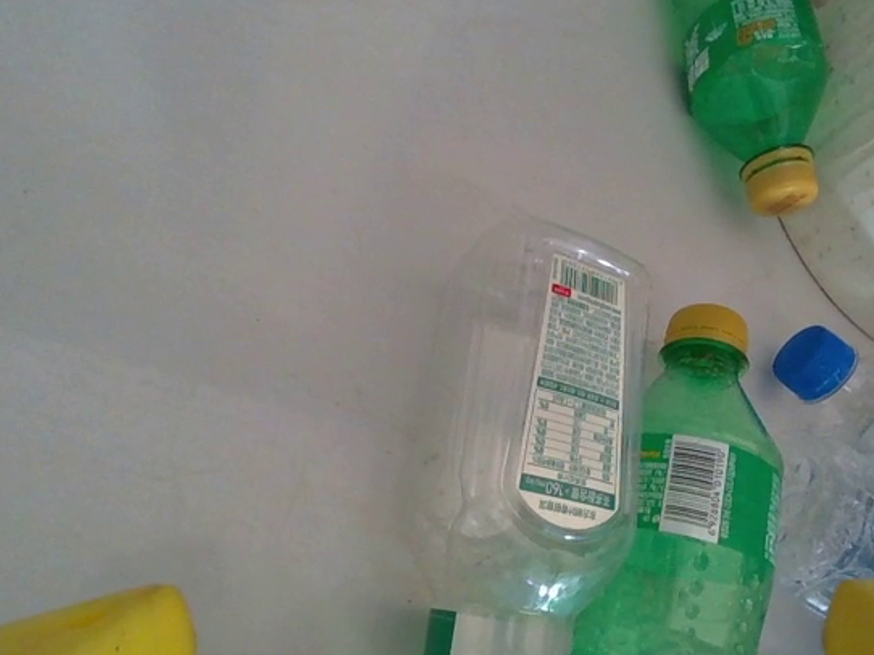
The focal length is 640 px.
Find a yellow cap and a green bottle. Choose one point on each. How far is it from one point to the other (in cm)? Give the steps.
Yellow cap: pixel (779, 178), depth ≈ 28.5 cm
Green bottle: pixel (750, 45), depth ≈ 28.0 cm
Difference in the image plane ≈ 5.9 cm
Depth difference = 28.5 - 28.0 = 0.5 cm
Distance = sqrt(difference in the image plane^2 + depth difference^2) = sqrt(5.9^2 + 0.5^2) = 5.9 cm
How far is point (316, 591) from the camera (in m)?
0.185
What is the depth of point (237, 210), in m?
0.205
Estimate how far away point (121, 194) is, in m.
0.191
